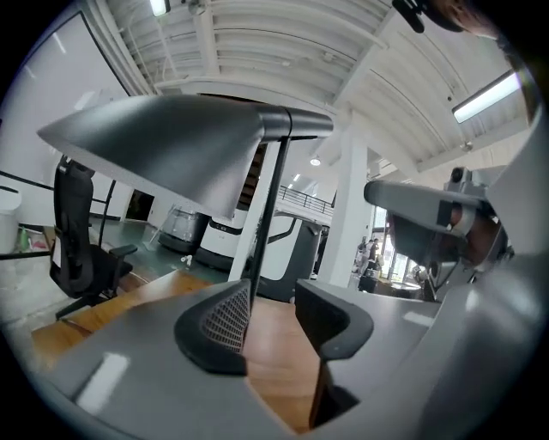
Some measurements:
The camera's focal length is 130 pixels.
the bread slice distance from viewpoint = No bread slice in view
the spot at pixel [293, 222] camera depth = 1.53 metres
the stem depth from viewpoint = 0.14 metres
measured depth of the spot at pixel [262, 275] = 1.42 metres
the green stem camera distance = Green stem not visible
